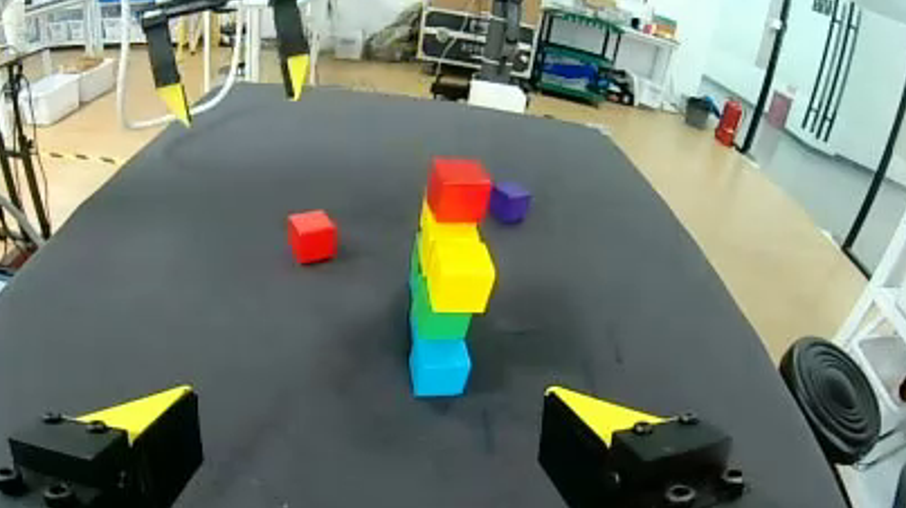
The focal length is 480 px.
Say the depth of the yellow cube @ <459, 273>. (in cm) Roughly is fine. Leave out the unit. 25
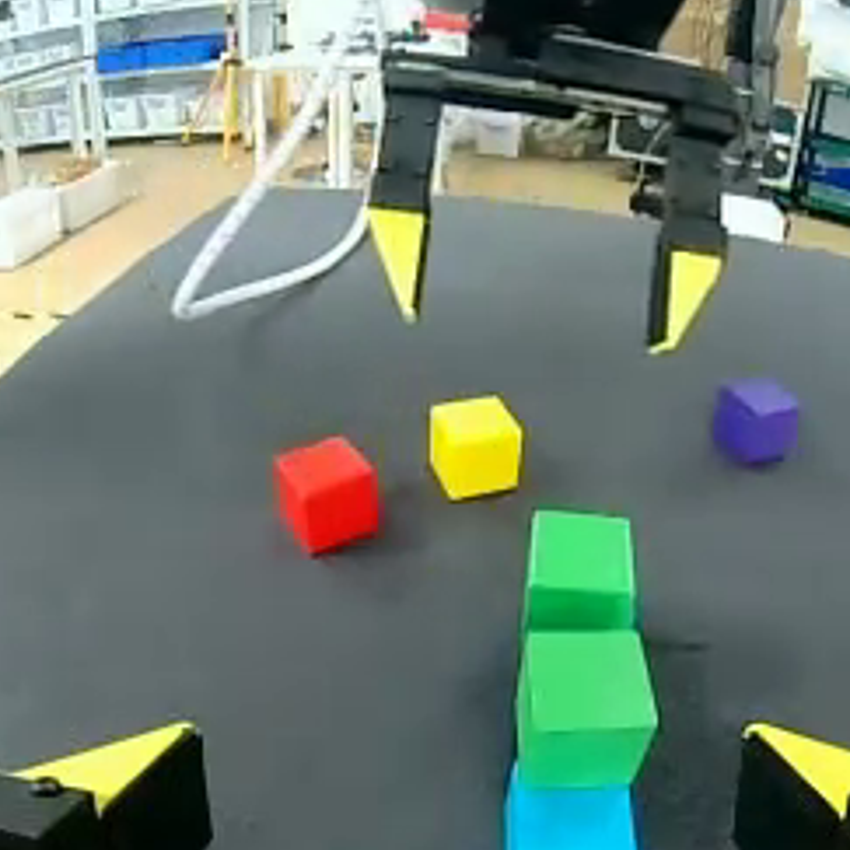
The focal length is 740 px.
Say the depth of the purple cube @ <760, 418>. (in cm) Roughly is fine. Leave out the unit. 34
